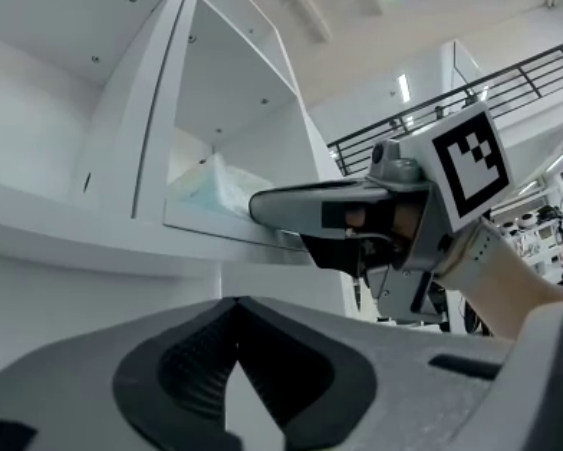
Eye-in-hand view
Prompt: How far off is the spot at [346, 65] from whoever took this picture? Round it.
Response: 385 centimetres.

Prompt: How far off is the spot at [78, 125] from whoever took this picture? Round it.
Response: 22 centimetres.

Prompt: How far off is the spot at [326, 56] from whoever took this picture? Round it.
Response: 367 centimetres.

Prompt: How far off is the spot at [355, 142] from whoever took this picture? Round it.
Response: 403 centimetres.

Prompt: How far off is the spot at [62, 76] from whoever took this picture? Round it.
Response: 19 centimetres.

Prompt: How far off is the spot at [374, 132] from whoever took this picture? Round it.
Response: 384 centimetres.

